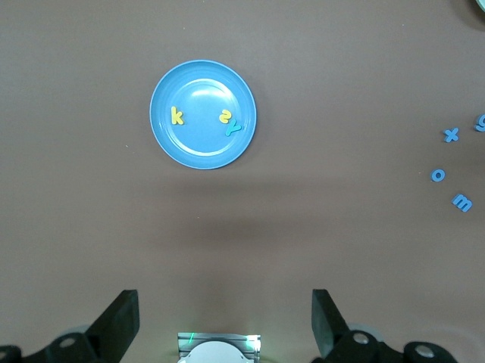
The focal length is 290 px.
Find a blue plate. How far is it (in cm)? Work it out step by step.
Pixel: (202, 106)
Edge pixels: (203, 60), (203, 169)
Size in the image = 169 - 60 = 109 px
Real size ≈ 19.8 cm
Depth = focal length * real size / size in the image = 290 * 19.8 / 109 = 52.7 cm
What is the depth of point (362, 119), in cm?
55.9
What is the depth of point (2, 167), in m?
0.597
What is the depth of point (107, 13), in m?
0.523
